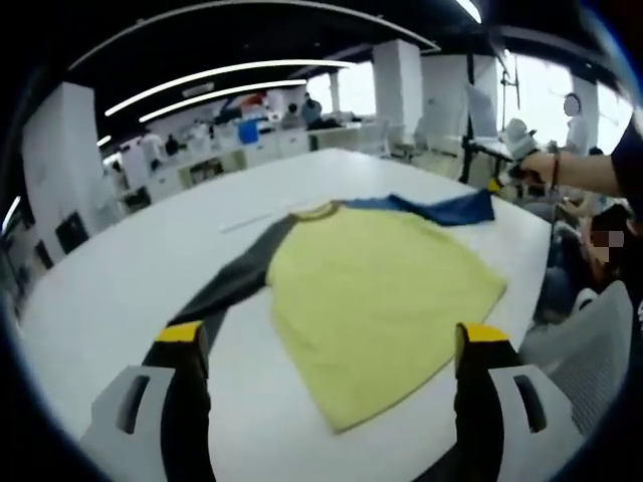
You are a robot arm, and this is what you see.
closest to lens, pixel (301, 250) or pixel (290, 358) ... pixel (290, 358)
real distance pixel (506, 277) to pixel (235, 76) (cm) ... 677.6
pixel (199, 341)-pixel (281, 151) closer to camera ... pixel (199, 341)
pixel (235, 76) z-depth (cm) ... 433.9
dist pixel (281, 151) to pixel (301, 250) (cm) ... 220.6
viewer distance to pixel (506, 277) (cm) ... 26.2
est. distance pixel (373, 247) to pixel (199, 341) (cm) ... 32.6
